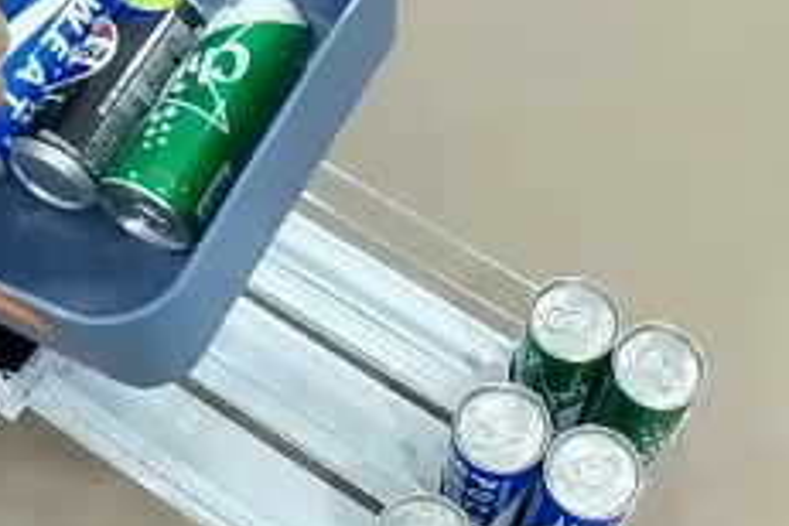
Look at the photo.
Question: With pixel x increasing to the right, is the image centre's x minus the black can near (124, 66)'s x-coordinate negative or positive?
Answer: Positive.

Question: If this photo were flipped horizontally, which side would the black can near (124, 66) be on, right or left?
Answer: Right.

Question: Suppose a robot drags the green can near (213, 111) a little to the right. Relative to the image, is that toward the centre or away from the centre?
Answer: Toward the centre.

